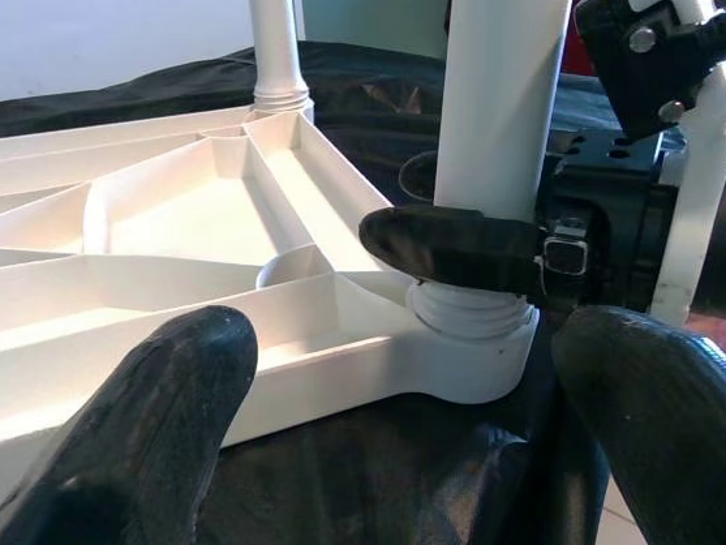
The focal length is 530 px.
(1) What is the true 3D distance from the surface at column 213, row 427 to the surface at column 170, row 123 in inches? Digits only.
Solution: 14.9
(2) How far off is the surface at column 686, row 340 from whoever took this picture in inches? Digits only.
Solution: 2.9
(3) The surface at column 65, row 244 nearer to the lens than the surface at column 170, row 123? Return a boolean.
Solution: true
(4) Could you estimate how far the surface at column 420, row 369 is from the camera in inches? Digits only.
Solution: 8.3
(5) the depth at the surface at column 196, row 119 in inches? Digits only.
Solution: 16.7
